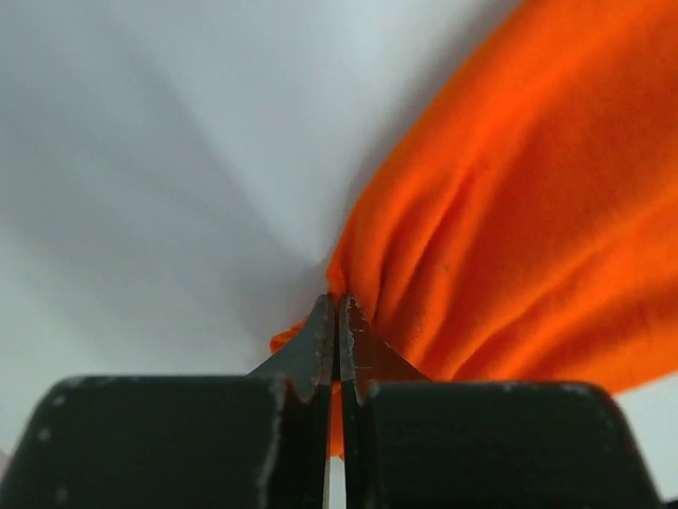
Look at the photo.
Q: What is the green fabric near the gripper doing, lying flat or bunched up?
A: The fabric is orange, and it's bunched up.
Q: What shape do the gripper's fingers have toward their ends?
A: Tapered to narrow points.
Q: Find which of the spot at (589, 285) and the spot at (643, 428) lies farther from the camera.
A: spot at (643, 428)
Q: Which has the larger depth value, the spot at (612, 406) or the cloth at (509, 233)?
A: cloth at (509, 233)
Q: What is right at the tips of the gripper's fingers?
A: A gathered part of the fabric.
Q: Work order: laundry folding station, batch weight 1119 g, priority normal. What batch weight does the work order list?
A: The work order lists a batch weight of 1119 g.
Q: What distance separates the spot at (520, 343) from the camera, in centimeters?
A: 15.8
